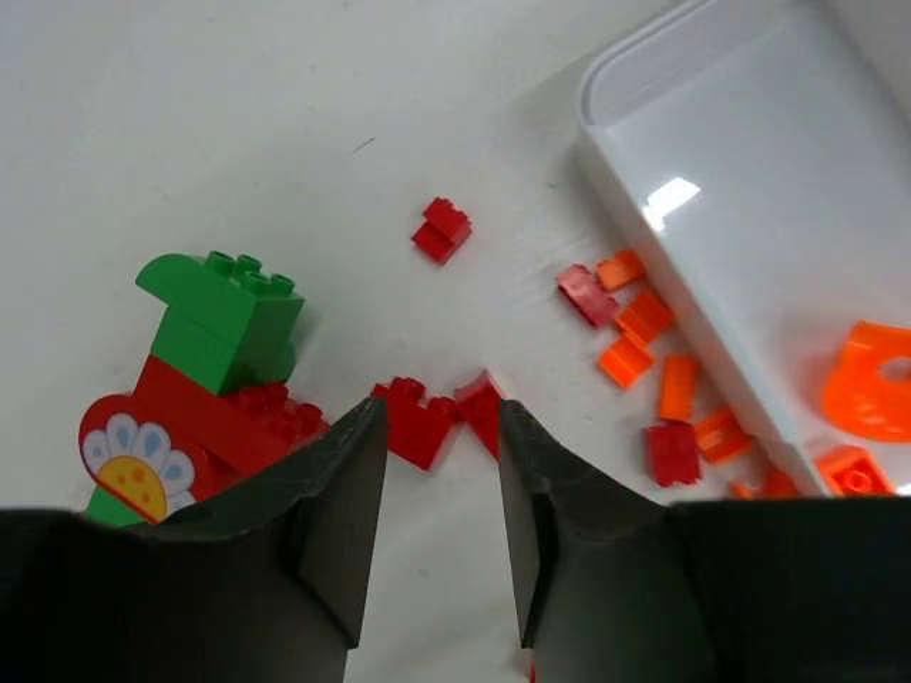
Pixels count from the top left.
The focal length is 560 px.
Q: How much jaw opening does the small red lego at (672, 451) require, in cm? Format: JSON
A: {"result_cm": 1.8}
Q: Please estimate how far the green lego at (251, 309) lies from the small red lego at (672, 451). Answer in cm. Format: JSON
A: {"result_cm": 15.3}
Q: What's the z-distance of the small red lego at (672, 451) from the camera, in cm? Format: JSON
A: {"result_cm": 19.6}
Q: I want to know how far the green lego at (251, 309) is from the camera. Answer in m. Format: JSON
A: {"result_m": 0.187}
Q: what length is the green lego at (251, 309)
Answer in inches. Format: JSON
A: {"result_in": 2.0}
